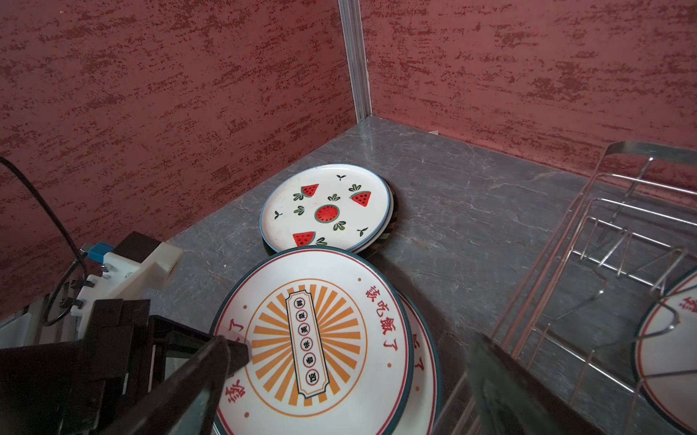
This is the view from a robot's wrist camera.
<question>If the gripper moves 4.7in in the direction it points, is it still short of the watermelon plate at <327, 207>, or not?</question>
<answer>Yes.</answer>
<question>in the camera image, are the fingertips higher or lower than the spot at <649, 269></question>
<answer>Lower.</answer>
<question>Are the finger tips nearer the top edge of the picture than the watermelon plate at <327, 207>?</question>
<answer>No.</answer>
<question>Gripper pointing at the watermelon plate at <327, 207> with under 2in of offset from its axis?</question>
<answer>No.</answer>
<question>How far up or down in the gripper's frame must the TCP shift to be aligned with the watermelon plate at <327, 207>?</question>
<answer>Down 3.4in.</answer>
